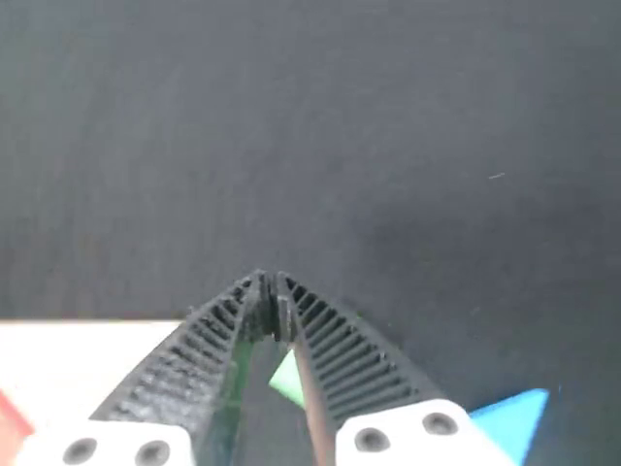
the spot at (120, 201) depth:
18.9 centimetres
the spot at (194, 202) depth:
18.6 centimetres
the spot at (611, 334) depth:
16.2 centimetres
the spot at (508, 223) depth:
17.2 centimetres
